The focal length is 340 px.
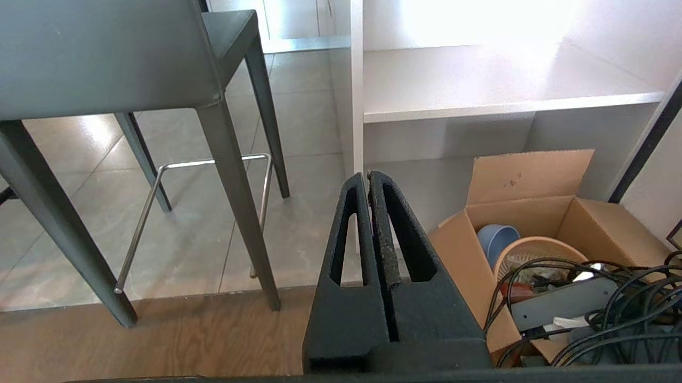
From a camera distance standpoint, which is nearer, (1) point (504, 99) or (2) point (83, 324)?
(1) point (504, 99)

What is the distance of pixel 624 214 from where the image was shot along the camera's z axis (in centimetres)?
71.3

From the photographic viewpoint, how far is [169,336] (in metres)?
0.787

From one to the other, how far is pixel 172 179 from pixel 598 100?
4.173 ft

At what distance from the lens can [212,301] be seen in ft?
2.799

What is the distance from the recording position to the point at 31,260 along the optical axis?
0.975 metres

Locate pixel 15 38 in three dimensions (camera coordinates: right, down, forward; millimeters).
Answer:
(-407, -191, 414)

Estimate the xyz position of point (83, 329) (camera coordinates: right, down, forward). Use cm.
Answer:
(-62.7, 32.7, 80.6)

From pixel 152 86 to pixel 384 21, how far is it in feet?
1.859

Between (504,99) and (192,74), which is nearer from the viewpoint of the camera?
(192,74)

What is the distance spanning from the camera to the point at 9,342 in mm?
787

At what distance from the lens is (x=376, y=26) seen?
2.704ft

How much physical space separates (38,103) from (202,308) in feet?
1.831

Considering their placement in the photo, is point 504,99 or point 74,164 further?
point 74,164

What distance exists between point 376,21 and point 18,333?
113.7cm

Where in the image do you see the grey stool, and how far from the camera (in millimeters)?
[107, 53], 436 millimeters

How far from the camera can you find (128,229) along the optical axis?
1060 mm

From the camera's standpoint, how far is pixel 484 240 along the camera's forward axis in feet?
2.388
